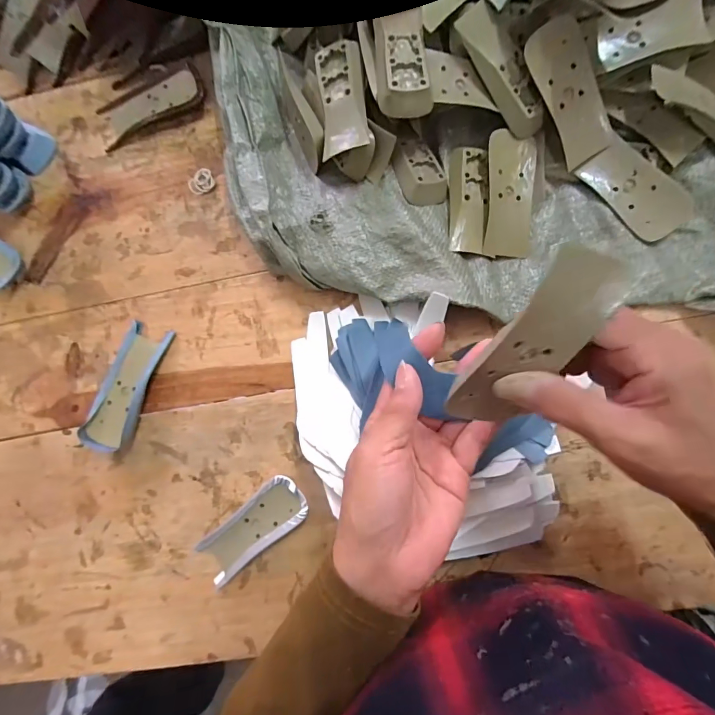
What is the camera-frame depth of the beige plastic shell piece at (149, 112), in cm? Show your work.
Edge pixels: (102, 133), (202, 83)
True size across the view: about 11.6 cm
Size in the image = sqrt((202 - 102)^2 + (133 - 83)^2) = 112 px
Focal length: about 390 px
Distance = focal length * true size / size in the image = 390 * 11.6 / 112 = 40.4 cm
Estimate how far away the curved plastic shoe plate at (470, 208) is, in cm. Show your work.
Edge pixels: (468, 147), (468, 254)
True size across the view: about 9.6 cm
Size in the image = 254 - 147 = 107 px
Distance = focal length * true size / size in the image = 390 * 9.6 / 107 = 35.0 cm
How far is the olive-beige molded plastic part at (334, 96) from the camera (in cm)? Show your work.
Edge pixels: (336, 41), (345, 151)
True size across the view: about 9.5 cm
Size in the image = sqrt((345 - 336)^2 + (151 - 41)^2) = 110 px
Distance = focal length * true size / size in the image = 390 * 9.5 / 110 = 33.7 cm
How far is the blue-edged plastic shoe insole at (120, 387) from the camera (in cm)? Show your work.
Edge pixels: (167, 333), (108, 453)
True size across the view: about 13.2 cm
Size in the image = sqrt((167 - 108)^2 + (453 - 333)^2) = 134 px
Distance = focal length * true size / size in the image = 390 * 13.2 / 134 = 38.4 cm
